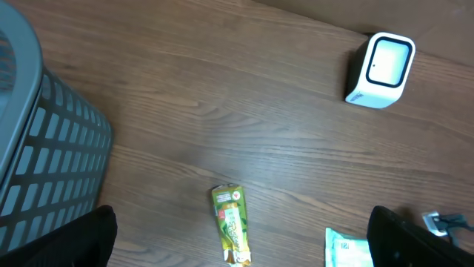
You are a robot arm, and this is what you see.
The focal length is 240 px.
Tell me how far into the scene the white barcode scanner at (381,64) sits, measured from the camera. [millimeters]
440 mm
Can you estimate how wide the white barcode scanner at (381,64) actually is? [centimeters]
11 cm
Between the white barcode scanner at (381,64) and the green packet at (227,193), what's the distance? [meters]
0.37 m
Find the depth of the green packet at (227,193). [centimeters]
42 cm
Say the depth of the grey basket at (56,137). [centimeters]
25 cm
